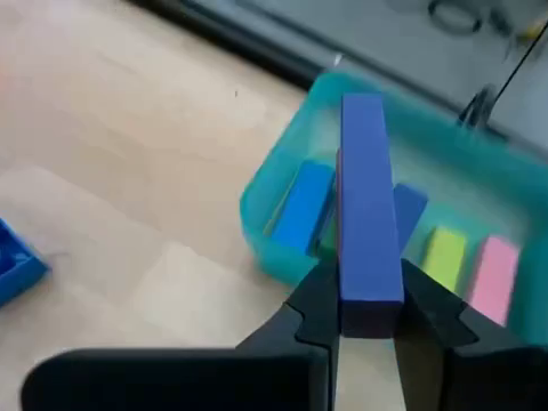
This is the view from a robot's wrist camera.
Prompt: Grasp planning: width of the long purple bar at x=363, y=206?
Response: roughly 14mm

